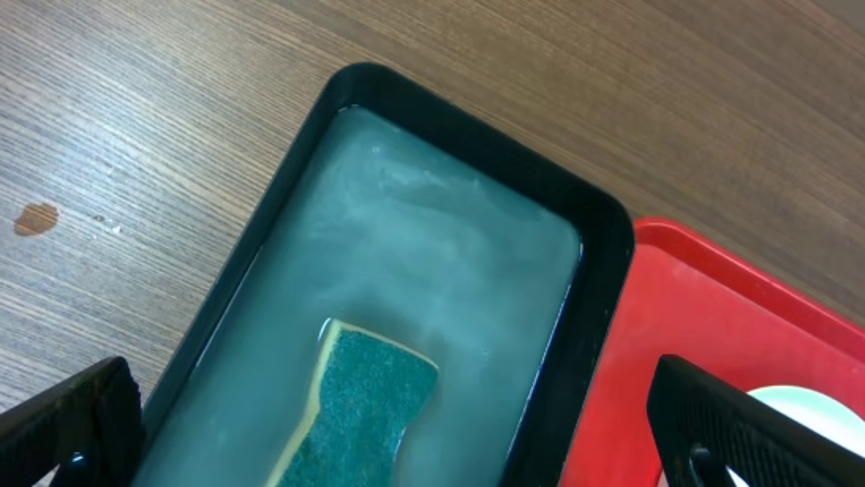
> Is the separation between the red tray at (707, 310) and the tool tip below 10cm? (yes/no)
no
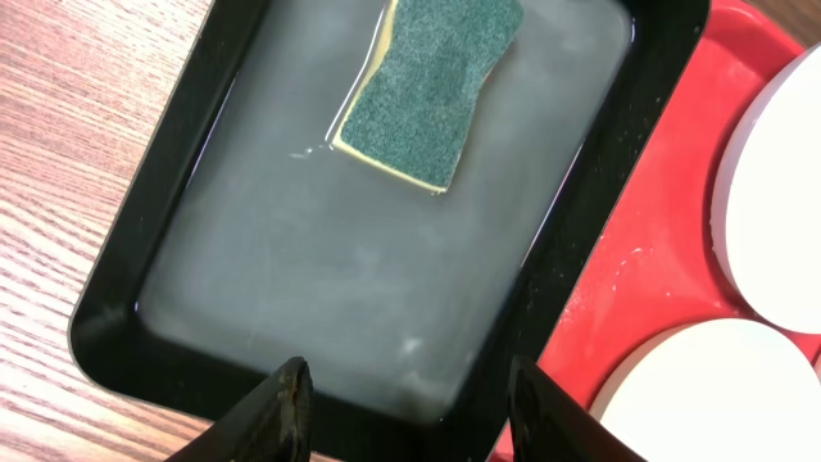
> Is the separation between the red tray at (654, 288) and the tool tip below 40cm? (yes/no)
yes
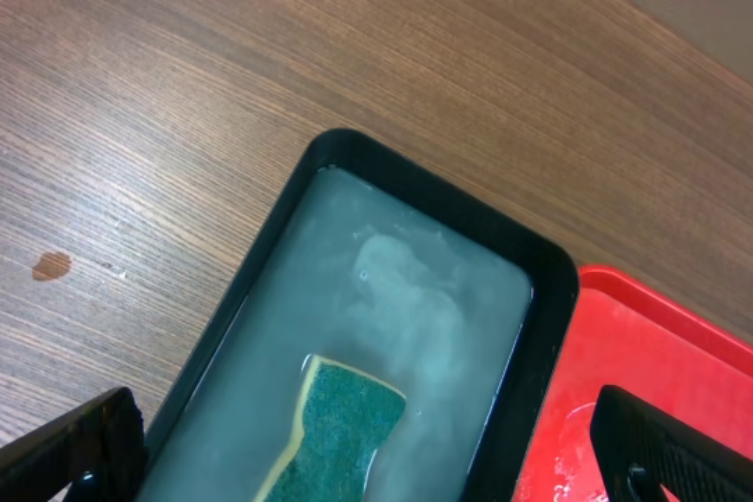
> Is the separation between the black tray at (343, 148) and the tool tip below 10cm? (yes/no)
no
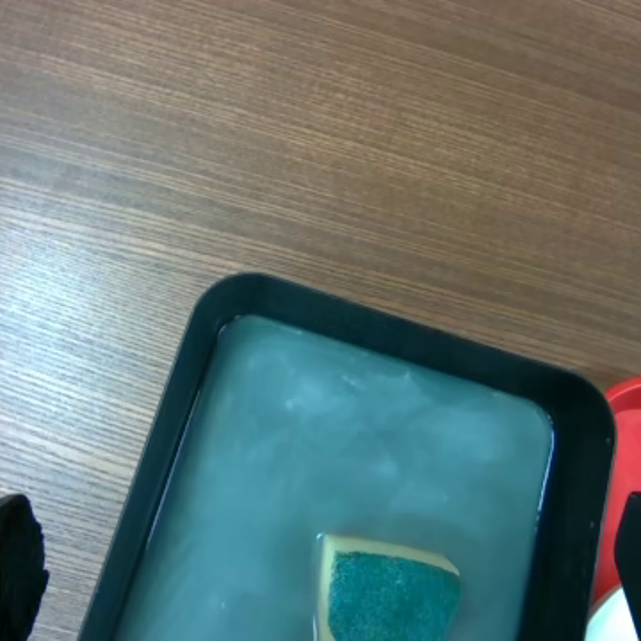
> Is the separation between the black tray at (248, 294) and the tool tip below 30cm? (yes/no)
yes
